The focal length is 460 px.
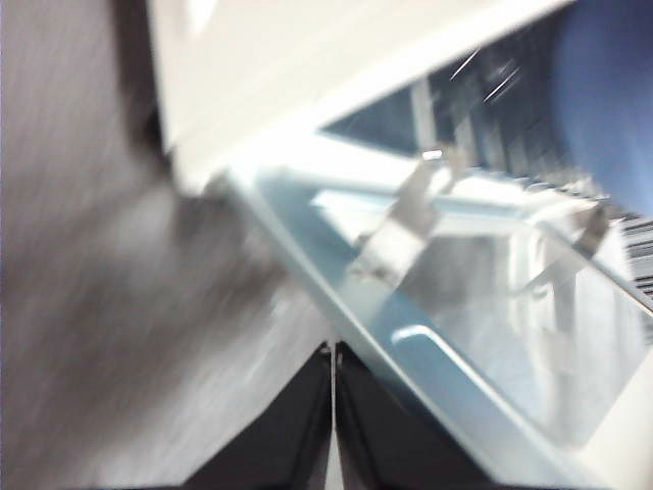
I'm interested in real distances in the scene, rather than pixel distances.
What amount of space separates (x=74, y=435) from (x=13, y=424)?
1.7cm

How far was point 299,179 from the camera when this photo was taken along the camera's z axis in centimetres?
18.5

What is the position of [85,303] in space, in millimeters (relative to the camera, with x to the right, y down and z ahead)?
(-80, 19, 149)

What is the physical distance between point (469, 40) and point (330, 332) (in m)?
0.16

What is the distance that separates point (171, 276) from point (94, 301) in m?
0.03

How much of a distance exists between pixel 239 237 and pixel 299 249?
8.3cm

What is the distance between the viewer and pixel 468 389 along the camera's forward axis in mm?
108

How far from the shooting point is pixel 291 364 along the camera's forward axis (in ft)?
0.68

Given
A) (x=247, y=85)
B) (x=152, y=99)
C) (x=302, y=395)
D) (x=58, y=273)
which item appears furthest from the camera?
(x=152, y=99)

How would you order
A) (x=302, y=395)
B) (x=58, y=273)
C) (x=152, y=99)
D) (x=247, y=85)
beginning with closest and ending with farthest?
(x=302, y=395)
(x=247, y=85)
(x=58, y=273)
(x=152, y=99)

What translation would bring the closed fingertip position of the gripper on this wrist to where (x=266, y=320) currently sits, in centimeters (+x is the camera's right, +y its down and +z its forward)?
(-3.0, 0.3, 7.9)

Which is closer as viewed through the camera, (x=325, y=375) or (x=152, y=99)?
(x=325, y=375)

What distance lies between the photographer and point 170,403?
6.40 inches

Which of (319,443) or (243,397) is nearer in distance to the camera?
(319,443)

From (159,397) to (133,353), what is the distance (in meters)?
0.02

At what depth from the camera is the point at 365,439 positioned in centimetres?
7.6

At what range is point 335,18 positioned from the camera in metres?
0.10

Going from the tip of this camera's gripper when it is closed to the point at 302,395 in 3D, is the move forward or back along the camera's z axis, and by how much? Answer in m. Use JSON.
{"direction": "back", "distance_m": 0.031}

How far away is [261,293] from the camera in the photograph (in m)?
0.20

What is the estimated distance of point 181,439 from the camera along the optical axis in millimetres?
163

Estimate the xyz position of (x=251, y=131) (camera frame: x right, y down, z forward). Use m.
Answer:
(-0.022, -0.030, 0.122)

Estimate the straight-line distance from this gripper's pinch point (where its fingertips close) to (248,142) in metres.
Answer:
0.06

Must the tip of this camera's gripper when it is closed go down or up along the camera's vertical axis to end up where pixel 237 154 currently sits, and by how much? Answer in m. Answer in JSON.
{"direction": "up", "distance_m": 0.055}

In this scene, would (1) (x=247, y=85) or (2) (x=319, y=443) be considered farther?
(1) (x=247, y=85)

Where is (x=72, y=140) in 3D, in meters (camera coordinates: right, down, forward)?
(-0.088, -0.036, 0.157)

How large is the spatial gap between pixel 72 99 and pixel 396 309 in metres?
0.13

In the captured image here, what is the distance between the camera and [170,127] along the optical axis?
0.464ft
